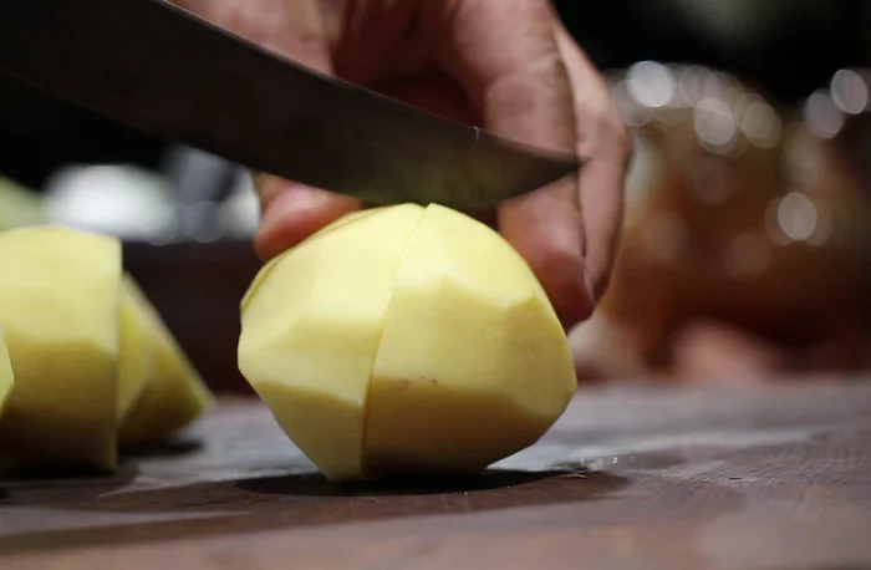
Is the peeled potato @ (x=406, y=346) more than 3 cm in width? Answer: yes
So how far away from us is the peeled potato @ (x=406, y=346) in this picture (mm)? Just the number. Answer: 322
